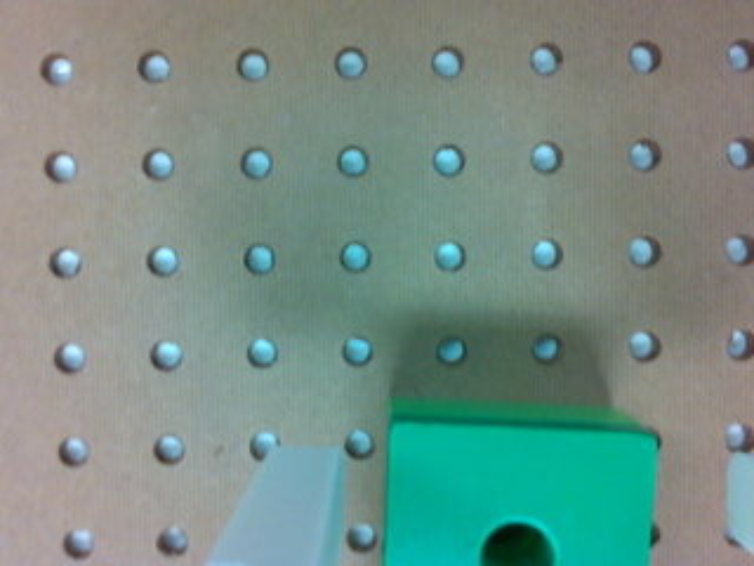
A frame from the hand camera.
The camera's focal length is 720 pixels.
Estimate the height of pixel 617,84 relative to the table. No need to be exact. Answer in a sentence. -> It's 0 millimetres up.
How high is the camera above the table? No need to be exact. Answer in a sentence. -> It's 190 millimetres up.
